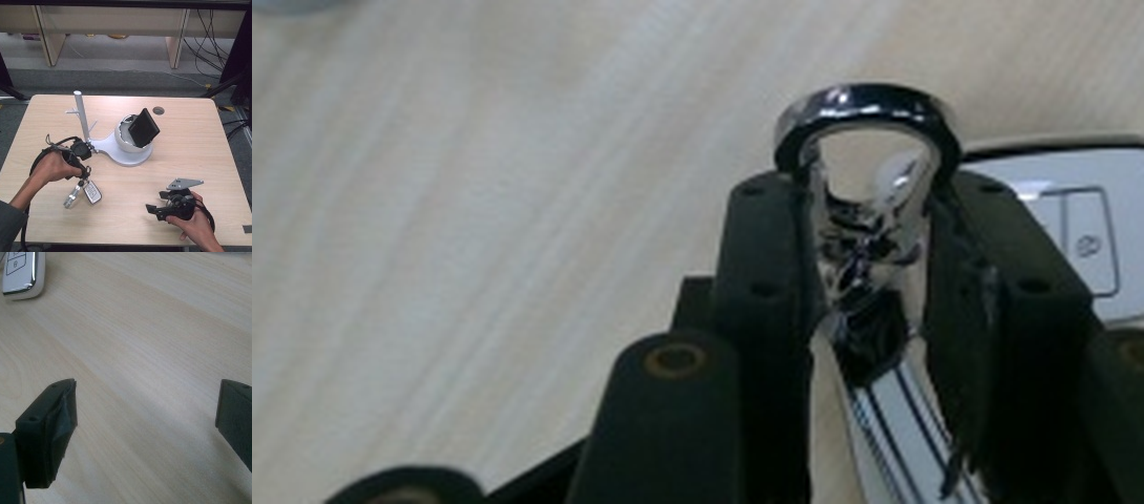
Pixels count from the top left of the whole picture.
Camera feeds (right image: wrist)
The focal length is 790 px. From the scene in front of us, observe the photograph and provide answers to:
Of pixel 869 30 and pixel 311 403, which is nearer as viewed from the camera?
pixel 869 30

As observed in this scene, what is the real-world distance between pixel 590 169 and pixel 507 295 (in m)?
0.04

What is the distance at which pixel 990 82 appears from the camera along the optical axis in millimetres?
169

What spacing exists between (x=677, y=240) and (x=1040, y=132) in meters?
0.09

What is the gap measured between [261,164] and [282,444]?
67 millimetres

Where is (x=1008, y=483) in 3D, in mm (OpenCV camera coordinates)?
(32, 24, 79)

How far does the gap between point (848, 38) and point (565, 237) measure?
0.262 feet

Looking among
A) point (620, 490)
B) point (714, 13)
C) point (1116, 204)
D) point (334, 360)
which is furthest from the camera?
point (334, 360)

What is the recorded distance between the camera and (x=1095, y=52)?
0.540 feet

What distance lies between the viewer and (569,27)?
182 mm

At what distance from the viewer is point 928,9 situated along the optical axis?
16.9 centimetres

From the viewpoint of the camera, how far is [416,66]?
0.19 m

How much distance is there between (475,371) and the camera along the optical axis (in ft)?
0.65

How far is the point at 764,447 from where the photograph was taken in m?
0.08

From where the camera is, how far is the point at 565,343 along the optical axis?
0.632 ft

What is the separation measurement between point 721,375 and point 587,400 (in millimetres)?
128

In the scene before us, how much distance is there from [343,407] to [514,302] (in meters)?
0.05

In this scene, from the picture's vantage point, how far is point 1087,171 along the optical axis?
0.503 ft

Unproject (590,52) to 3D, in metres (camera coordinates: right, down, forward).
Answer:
(-0.024, -0.046, 0.182)

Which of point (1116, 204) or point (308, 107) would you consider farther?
point (308, 107)

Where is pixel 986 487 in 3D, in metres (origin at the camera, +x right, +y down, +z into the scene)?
(0.030, 0.024, 0.080)

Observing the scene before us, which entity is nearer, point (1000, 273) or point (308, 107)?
point (1000, 273)

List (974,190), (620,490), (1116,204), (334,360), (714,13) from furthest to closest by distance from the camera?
1. (334,360)
2. (714,13)
3. (1116,204)
4. (974,190)
5. (620,490)
